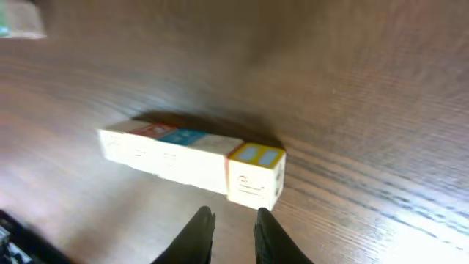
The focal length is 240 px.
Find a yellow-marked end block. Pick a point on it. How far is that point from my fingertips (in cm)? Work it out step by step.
Where the fingertips would meet: pixel (231, 218), depth ≈ 9.5 cm
Yellow-marked end block: pixel (256, 161), depth ≈ 14.6 cm
Forward = object depth − fingertip depth = 14.6 − 9.5 = 5.1 cm
Right of the fingertips ≈ 1.5 cm
Down from the fingertips ≈ -1.6 cm
Distance = √(forward² + right² + down²) = √(5.1² + 1.5² + (-1.6)²) = 5.6 cm
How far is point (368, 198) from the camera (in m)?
0.14
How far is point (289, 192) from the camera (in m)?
0.17
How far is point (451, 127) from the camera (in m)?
0.12
